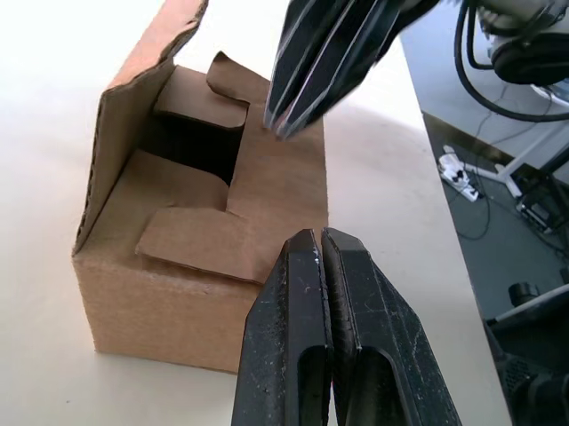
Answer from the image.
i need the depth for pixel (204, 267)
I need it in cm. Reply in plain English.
The estimated depth of pixel (204, 267) from the camera is 8.9 centimeters.
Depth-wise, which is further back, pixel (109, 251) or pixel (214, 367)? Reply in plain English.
Between pixel (109, 251) and pixel (214, 367), the greater distance from the camera belongs to pixel (214, 367).
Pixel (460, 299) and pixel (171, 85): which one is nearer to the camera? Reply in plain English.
Between pixel (460, 299) and pixel (171, 85), the one that comes first in depth is pixel (171, 85).
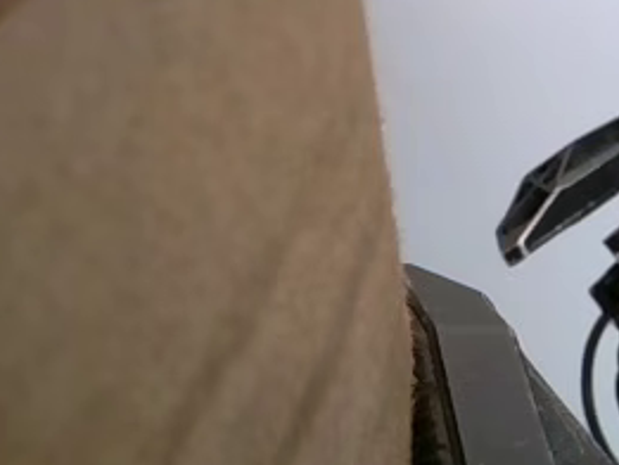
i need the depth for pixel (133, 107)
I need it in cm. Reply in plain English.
The estimated depth of pixel (133, 107) from the camera is 5.1 centimeters.
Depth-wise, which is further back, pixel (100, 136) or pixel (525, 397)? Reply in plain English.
Between pixel (100, 136) and pixel (525, 397), the greater distance from the camera belongs to pixel (525, 397).
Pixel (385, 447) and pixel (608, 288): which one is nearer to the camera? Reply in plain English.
Between pixel (385, 447) and pixel (608, 288), the one that comes first in depth is pixel (385, 447).
